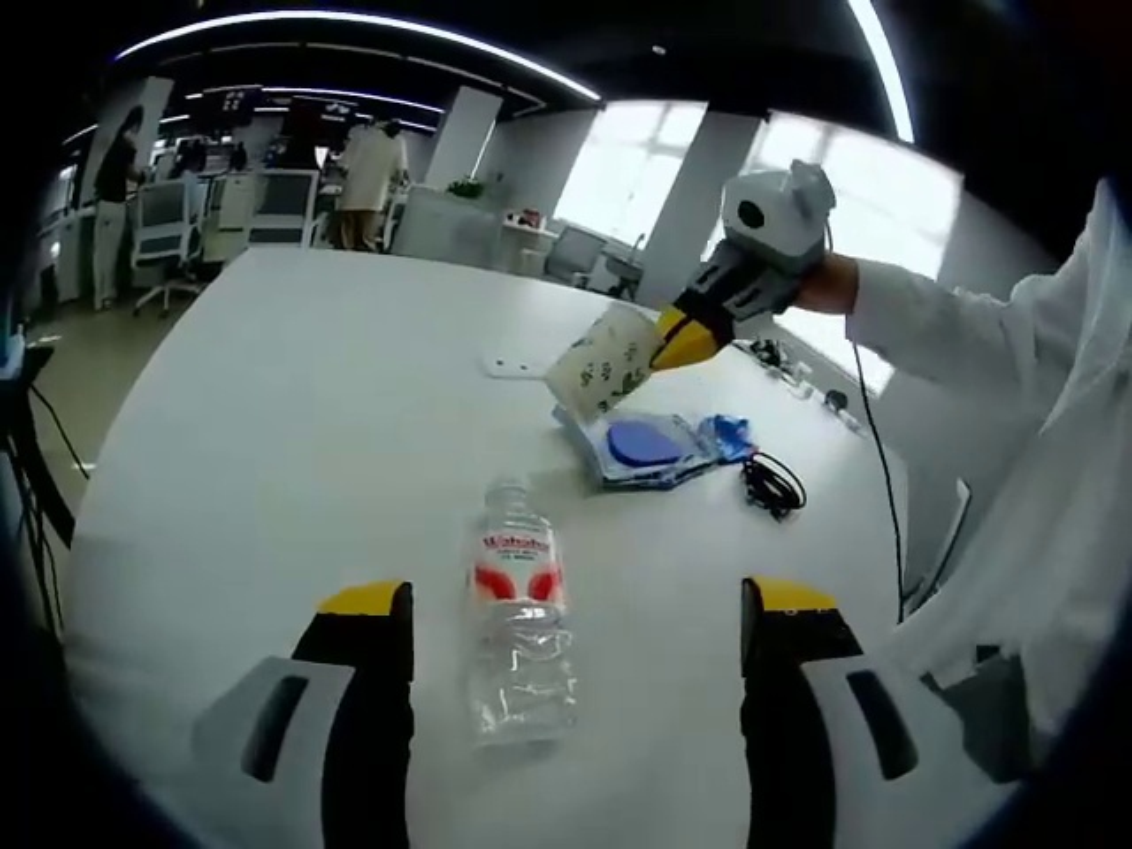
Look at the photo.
Input: Give an estimate of the overall length of the paper cup. Give it in mm.
Output: The maximum extent of the paper cup is roughly 89 millimetres.
Input: how wide would u say the paper cup is
Give it in mm.
Output: The paper cup is roughly 54 millimetres across.
